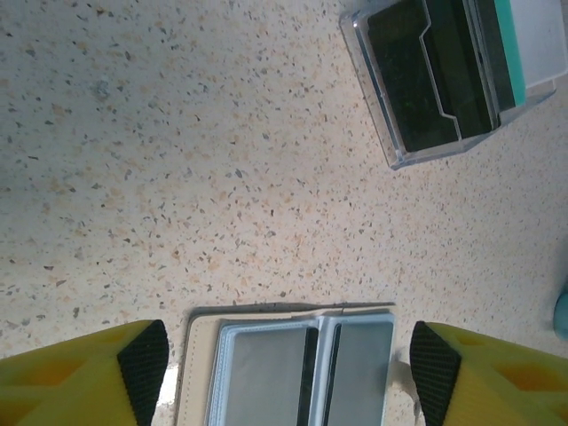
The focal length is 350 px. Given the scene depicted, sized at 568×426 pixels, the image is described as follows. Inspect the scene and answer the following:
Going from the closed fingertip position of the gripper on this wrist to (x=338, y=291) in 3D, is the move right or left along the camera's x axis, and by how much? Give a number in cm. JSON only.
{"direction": "right", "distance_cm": 3.4}

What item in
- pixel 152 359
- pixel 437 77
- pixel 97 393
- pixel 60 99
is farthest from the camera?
pixel 437 77

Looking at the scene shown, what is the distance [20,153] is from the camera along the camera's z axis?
132mm

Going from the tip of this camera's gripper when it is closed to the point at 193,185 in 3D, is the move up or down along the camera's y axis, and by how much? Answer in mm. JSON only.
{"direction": "up", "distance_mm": 48}

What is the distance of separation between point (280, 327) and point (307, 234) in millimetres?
56

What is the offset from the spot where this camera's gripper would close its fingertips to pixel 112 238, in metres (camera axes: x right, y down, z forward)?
(-0.077, -0.023, 0.058)

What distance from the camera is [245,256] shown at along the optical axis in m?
0.187

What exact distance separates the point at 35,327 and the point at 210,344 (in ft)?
0.251

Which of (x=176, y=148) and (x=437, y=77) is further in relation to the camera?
(x=437, y=77)

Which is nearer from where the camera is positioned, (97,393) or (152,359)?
(97,393)

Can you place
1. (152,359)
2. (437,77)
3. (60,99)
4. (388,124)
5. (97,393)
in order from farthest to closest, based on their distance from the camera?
(388,124)
(437,77)
(60,99)
(152,359)
(97,393)

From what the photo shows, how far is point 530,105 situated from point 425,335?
0.779 feet

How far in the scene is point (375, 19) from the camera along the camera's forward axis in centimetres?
20.9

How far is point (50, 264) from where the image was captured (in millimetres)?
139

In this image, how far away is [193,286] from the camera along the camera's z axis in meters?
0.172

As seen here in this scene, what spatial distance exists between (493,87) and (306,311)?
0.593 ft

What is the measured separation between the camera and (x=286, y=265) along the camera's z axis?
0.202 m

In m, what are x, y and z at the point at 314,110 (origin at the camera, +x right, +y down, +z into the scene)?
(0.018, -0.061, 0.207)

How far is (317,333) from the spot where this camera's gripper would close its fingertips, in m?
0.121

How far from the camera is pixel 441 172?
11.07 inches

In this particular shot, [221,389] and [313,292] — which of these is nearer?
[221,389]

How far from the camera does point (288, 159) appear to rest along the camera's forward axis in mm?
199

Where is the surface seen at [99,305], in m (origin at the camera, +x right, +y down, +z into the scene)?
(-0.080, 0.041, 0.149)

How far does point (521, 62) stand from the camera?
232 millimetres

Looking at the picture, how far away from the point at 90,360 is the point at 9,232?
0.095 meters

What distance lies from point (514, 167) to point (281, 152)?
283mm

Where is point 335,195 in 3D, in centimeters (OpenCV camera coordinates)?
(3.3, -1.1, 22.0)
